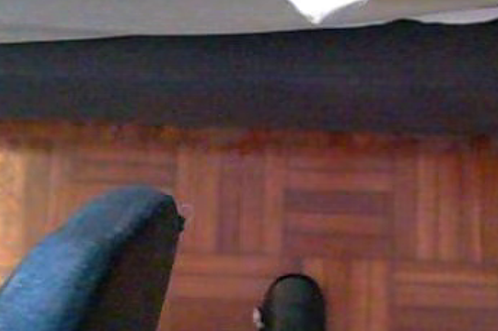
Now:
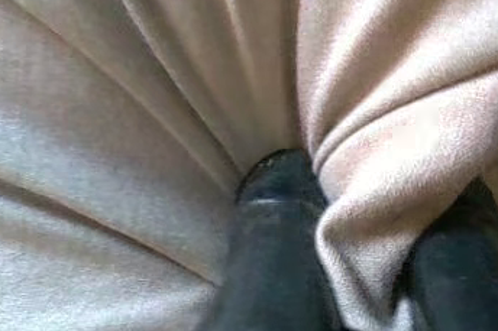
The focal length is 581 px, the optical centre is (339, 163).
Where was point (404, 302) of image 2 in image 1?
out of view
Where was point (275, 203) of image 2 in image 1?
out of view
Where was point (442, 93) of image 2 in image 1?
out of view
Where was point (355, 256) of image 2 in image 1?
out of view
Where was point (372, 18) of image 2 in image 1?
out of view
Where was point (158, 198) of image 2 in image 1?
out of view
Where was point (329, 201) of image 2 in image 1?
out of view
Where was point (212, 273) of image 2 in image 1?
out of view
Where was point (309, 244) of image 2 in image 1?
out of view
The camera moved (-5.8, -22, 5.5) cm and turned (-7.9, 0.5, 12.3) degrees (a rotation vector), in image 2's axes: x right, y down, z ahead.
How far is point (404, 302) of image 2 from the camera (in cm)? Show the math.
Match in image 1: out of view, so can't triangulate
Depth ~ 6.4 cm
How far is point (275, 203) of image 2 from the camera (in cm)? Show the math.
Match in image 1: out of view, so can't triangulate
Depth ~ 7.3 cm
